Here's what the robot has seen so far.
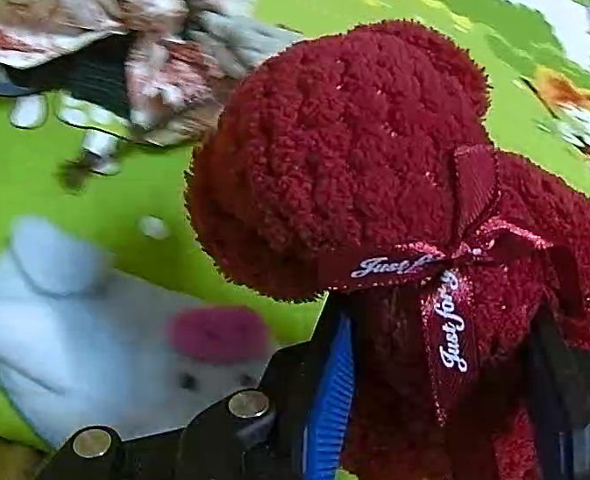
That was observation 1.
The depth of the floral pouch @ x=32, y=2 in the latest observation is 182 millimetres.
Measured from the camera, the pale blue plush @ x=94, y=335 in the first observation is 174 millimetres away.
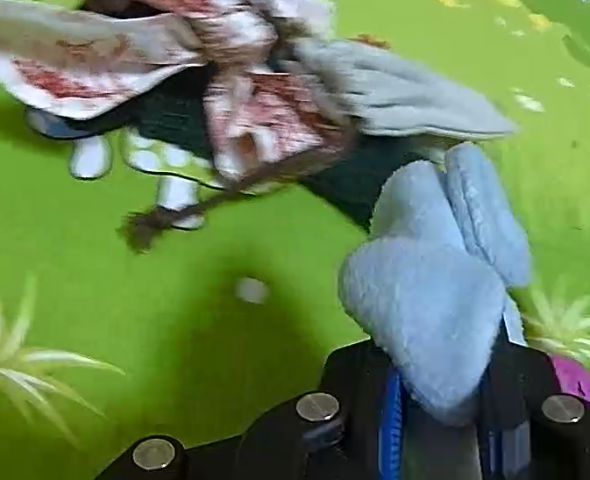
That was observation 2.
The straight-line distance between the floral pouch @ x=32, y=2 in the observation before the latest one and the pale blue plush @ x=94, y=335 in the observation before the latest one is 126 millimetres.
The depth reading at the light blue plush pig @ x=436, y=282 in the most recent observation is 104 millimetres.
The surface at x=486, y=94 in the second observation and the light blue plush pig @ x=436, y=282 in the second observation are 272 millimetres apart.
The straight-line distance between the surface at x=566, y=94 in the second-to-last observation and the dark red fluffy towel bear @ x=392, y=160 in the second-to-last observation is 520 millimetres.
